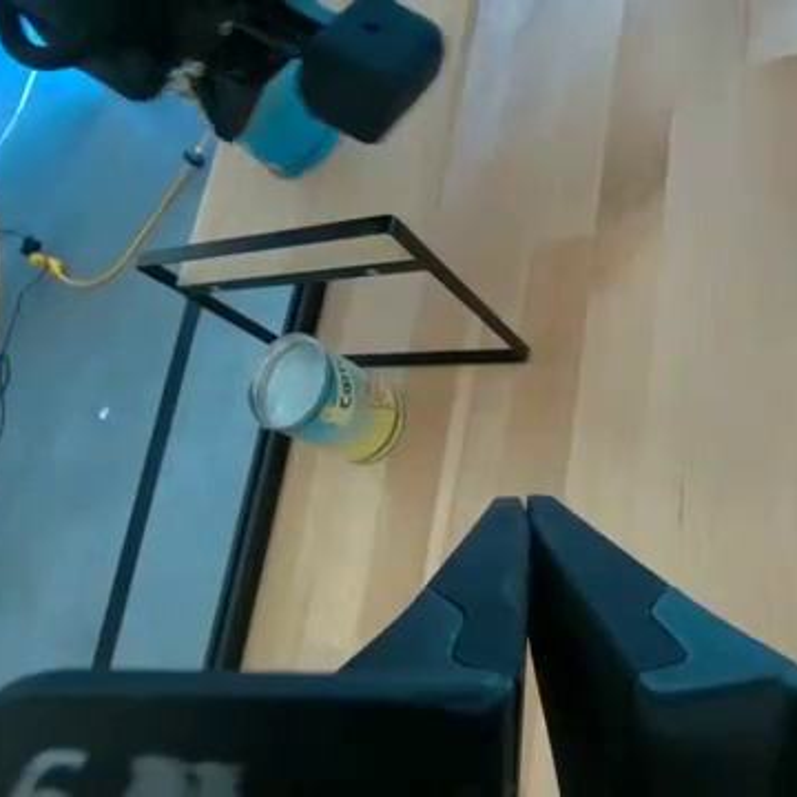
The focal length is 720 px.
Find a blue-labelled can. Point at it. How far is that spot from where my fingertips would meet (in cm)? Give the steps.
Where the fingertips would meet: pixel (517, 531), depth ~ 11.0 cm
Blue-labelled can: pixel (319, 401), depth ~ 46.7 cm
Ahead = object depth - fingertip depth = 46.7 - 11.0 = 35.7 cm
Right of the fingertips ~ -9.5 cm
Down from the fingertips ~ -2.2 cm
Distance = sqrt(ahead**2 + right**2 + down**2) = sqrt(35.7**2 + (-9.5)**2 + (-2.2)**2) = 37.0 cm
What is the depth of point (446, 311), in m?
0.558
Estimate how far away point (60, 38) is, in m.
0.240
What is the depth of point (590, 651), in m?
0.070
